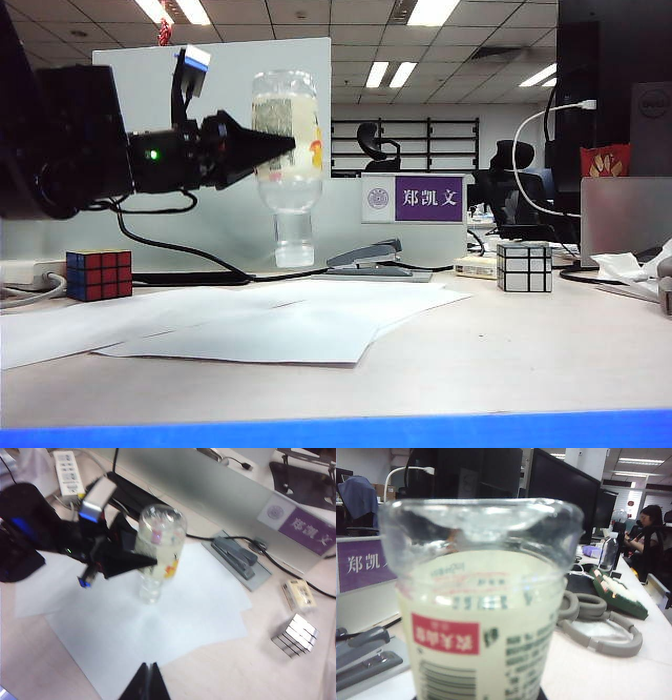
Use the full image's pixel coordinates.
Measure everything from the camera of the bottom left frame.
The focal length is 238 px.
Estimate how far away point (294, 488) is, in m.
0.75
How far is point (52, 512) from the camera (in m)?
0.35
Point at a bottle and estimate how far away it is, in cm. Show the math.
Position in the image: (157, 548)
Edges: (134, 550), (179, 558)
Apparent size = √((179 - 134)² + (558 - 550)²) = 46 px
Physical size ≈ 7.1 cm
Depth = focal length · physical size / apparent size = 238 · 7.1 / 46 = 36.7 cm
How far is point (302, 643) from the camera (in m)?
0.48
